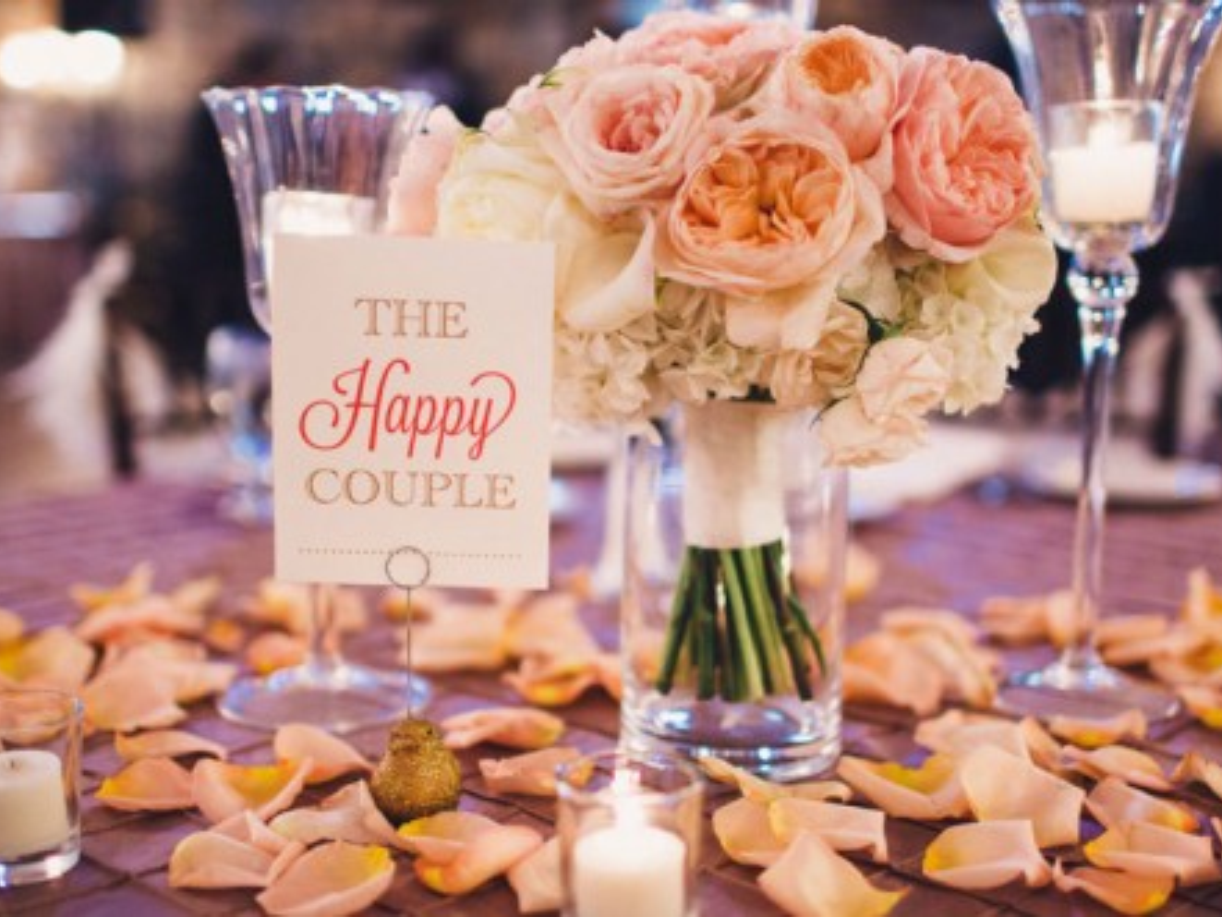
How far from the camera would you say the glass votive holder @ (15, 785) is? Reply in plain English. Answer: Looks like 67.6 cm.
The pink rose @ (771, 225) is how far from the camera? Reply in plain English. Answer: Close to 70.0 cm.
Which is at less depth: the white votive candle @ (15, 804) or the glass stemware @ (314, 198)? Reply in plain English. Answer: The white votive candle is closer.
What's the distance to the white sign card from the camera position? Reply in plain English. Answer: That's 74.9 cm.
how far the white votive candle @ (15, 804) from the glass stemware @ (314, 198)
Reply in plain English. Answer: Straight line: 30.3 cm.
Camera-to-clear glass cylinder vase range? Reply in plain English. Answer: It's about 78.8 cm away.
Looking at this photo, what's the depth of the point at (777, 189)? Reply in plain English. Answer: 69.9 cm from the camera.
